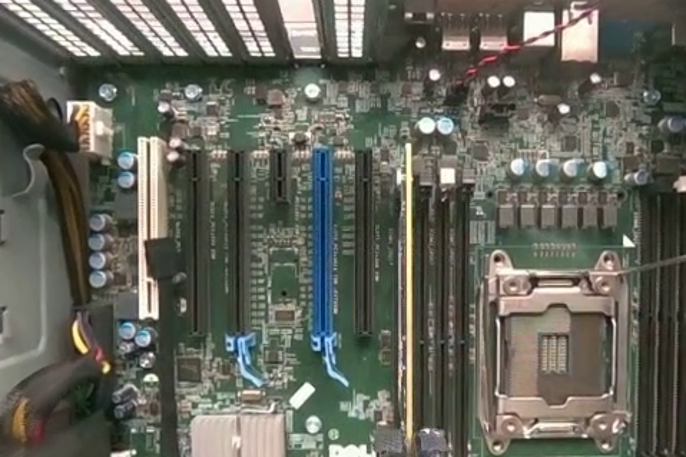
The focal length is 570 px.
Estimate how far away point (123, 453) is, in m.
0.277
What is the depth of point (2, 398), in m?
0.220
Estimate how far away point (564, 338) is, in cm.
28.3
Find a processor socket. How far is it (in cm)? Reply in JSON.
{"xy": [552, 340], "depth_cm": 28.3}
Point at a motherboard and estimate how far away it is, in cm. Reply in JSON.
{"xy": [469, 275], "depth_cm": 28.2}
